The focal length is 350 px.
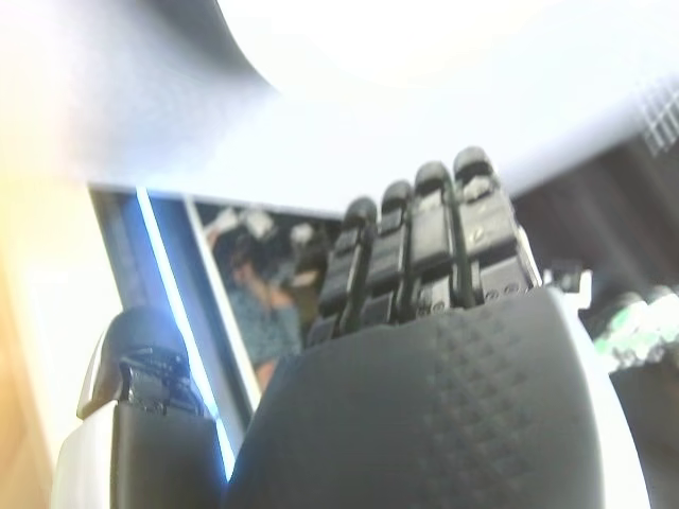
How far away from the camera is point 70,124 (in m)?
0.175

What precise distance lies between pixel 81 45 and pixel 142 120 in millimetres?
52

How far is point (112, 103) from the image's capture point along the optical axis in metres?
0.175

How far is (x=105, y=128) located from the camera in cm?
18.7

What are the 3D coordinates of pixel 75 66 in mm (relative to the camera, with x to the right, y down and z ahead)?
(-127, -90, 150)

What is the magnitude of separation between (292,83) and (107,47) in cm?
10.0

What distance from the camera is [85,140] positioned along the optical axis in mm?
187

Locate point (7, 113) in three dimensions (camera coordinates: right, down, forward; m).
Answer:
(-0.162, -0.072, 0.154)

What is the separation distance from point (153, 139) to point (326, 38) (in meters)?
0.119

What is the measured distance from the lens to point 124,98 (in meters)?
0.175

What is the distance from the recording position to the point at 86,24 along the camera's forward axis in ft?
0.450

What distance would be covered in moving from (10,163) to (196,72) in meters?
0.109

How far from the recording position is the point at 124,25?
0.145 meters

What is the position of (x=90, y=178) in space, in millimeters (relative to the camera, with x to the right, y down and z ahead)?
(-169, -57, 215)

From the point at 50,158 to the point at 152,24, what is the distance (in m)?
0.099

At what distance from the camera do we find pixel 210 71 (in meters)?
0.185

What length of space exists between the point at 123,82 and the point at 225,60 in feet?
0.165

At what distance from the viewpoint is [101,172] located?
0.214m
